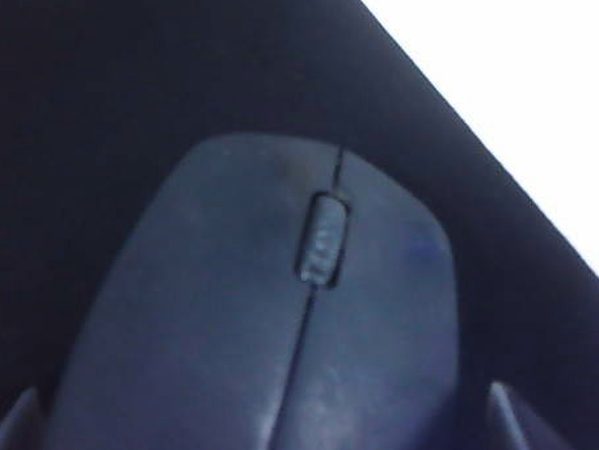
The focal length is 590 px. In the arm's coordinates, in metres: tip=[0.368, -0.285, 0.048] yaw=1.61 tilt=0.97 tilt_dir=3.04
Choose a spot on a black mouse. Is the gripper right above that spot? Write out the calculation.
Black mouse: pixel (266, 326)
Going straight down, the gripper lands at: (258, 394)
Offset right in the image: about 0.000 m
Offset up in the image: about 0.009 m
Image right, in the arm's axes = (cos(yaw), sin(yaw)) = (cos(1.61), sin(1.61)) = (-0.039, 0.999)
Image up, in the arm's axes = (-sin(yaw), cos(yaw)) = (-0.999, -0.039)
Move = offset right * image right + offset up * image up = 0.000 * (-0.039, 0.999) + 0.009 * (-0.999, -0.039) = (-0.009, 0.000) m
Target = tip + move = (0.368, -0.285) + (-0.009, 0.000) = (0.359, -0.285) m
Distance to move = sqrt((-0.009)^2 + 0.000^2) = 0.009 m
Lined up (within 0.02 m)? 0.009 < 0.02, so yes
